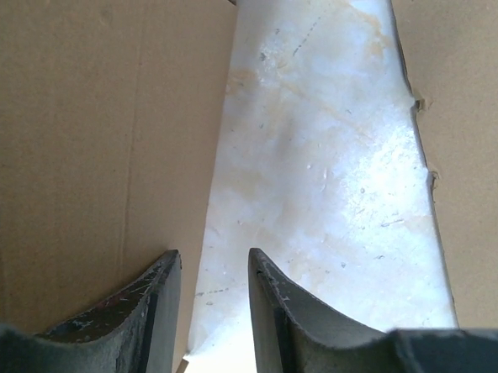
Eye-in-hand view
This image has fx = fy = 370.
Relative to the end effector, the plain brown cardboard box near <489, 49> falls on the right.
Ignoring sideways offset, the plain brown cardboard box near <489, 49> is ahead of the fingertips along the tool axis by 2.2 in.
